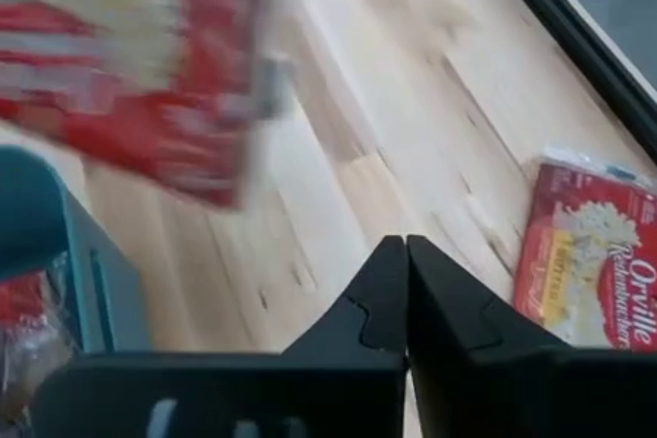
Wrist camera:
To line the gripper up with the packet near 600,271, it should move 0.152 m to the right and 0.114 m down.
The remaining forward travel before the fingers are even with the packet near 600,271 is 0.180 m.
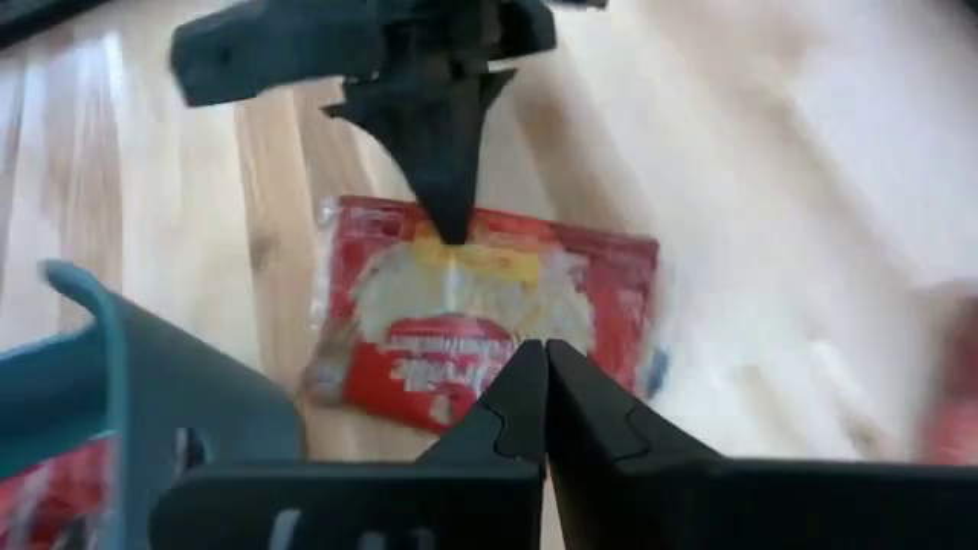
The remaining forward travel before the fingers are even with the popcorn bag near 430,307 is 0.115 m.
